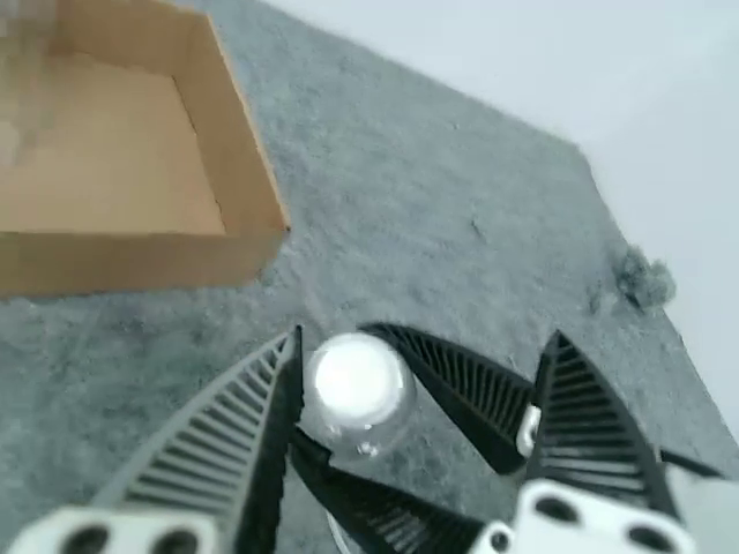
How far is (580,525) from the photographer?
70 millimetres

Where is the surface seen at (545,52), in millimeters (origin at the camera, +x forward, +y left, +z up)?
(667, -227, 296)

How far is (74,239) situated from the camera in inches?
8.59

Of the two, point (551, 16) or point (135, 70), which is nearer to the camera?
point (135, 70)

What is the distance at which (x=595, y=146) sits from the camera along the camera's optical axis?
32.29 inches

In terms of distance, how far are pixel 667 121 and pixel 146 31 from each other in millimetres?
703

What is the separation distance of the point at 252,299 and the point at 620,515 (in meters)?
0.230

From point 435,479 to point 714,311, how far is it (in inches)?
20.62

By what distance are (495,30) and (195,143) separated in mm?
432

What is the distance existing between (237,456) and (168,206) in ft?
0.788

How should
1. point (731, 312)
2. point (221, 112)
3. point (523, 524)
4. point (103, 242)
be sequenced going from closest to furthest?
1. point (523, 524)
2. point (103, 242)
3. point (221, 112)
4. point (731, 312)

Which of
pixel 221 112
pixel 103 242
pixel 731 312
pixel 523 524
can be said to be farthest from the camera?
pixel 731 312

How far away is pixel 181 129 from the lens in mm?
336

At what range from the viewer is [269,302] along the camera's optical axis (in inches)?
11.24

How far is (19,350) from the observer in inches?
8.25

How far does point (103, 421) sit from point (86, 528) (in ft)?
0.508

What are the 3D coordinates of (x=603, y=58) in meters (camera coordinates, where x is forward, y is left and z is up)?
(0.700, -0.316, 0.303)

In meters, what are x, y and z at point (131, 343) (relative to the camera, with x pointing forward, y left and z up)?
(0.233, 0.105, -0.026)

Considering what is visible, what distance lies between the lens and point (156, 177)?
12.02 inches

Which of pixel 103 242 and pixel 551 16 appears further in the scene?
pixel 551 16

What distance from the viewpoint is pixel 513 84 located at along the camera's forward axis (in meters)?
0.697

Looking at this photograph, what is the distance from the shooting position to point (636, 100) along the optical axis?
0.774 meters

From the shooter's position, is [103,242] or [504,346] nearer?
[103,242]
